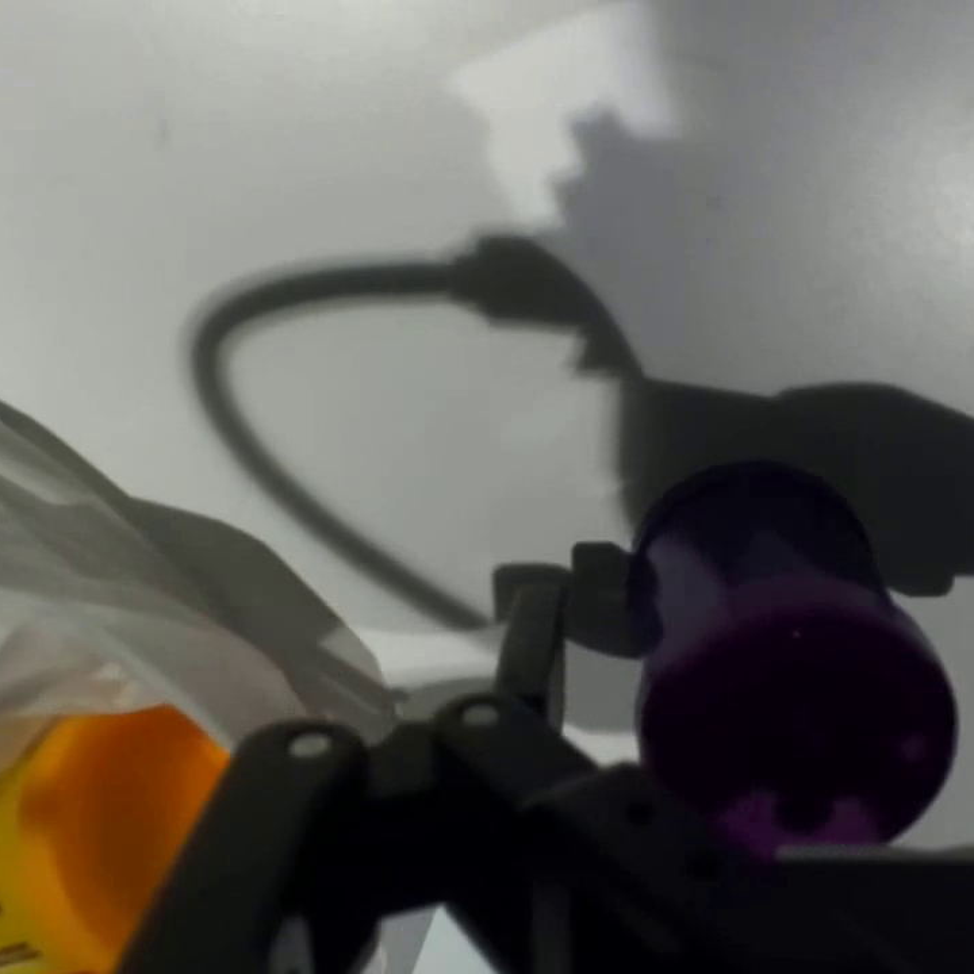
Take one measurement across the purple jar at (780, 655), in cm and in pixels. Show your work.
Real size ≈ 3.9 cm
Edge pixels: (643, 668), (928, 642)
Size in pixels = √((928 − 643)² + (668 − 642)²) = 286 px
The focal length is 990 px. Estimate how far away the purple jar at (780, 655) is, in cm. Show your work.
Depth = focal length × real size ÷ size in pixels = 990 × 3.9 ÷ 286 = 13.5 cm
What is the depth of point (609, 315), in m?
0.169
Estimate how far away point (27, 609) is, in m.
0.153
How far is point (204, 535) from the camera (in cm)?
18.5
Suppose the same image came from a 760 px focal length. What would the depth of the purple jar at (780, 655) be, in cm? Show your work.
Depth = focal length × real size ÷ size in pixels = 760 × 3.9 ÷ 286 = 10.4 cm
